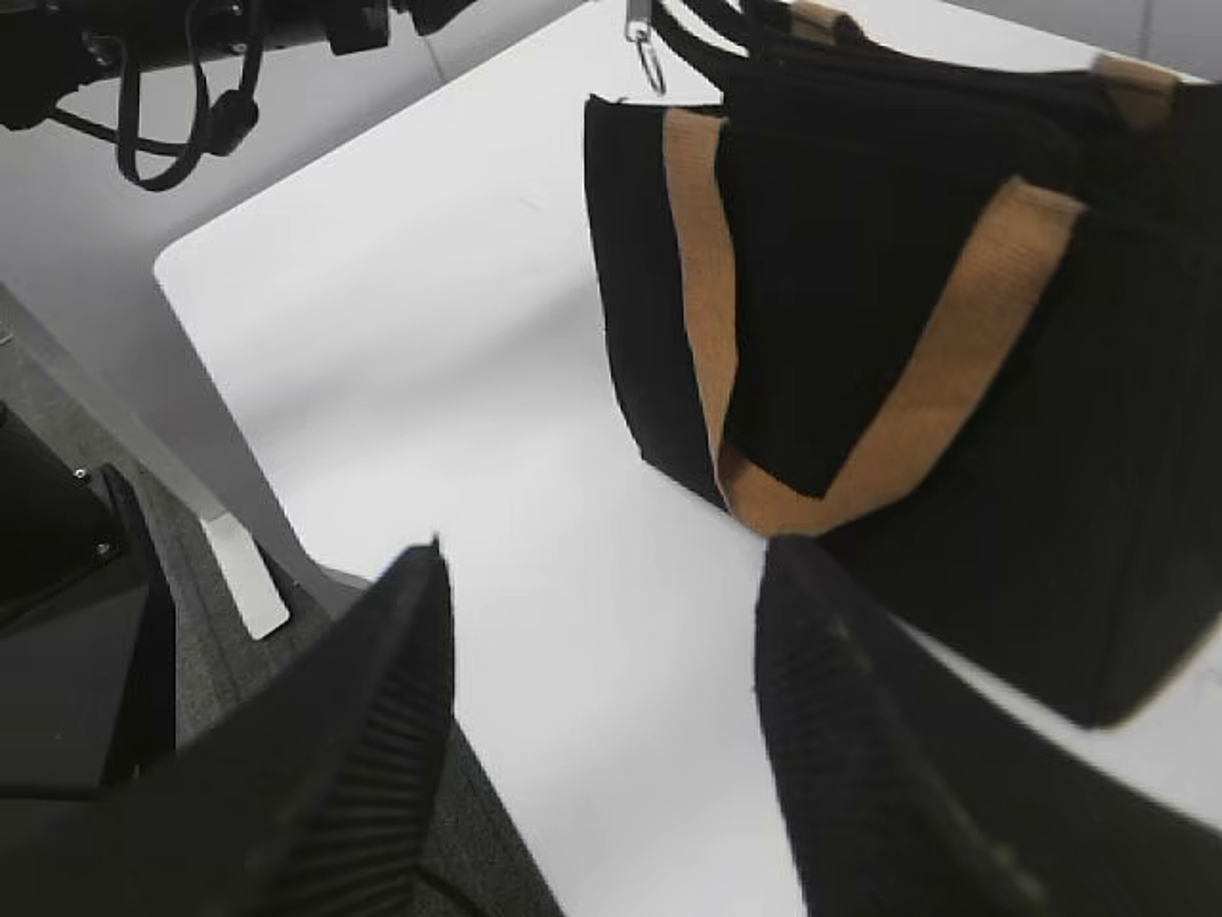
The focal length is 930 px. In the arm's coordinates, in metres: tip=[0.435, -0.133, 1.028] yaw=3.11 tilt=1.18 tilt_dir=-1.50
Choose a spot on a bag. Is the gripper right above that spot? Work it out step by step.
Bag: at (860, 249)
Where the gripper would land: below the picture
Offset right in the picture ≈ 0.063 m
Offset up in the picture ≈ 0.174 m
Picture right, in the arm's axes = (cos(yaw), sin(yaw)) = (cos(3.11), sin(3.11)) = (-1.000, 0.032)
Picture up, in the arm's axes = (-sin(yaw), cos(yaw)) = (-0.032, -1.000)
Move = offset right × picture right + offset up × picture up = 0.063 × (-1.000, 0.032) + 0.174 × (-0.032, -1.000) = (-0.069, -0.172) m
Target = tip + move = (0.435, -0.133) + (-0.069, -0.172) = (0.366, -0.305) m
Distance to move = √((-0.069)² + (-0.172)²) = 0.185 m
Lined up (within 0.02 m)? 0.185 ≥ 0.02, so no
